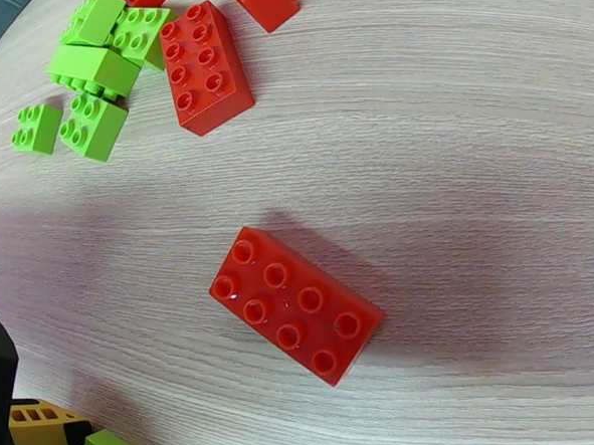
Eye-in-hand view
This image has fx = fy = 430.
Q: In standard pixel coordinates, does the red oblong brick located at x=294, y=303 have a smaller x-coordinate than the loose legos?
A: No.
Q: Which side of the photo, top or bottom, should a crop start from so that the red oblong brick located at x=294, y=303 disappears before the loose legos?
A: Bottom.
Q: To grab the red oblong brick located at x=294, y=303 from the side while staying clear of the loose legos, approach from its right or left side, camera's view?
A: Right.
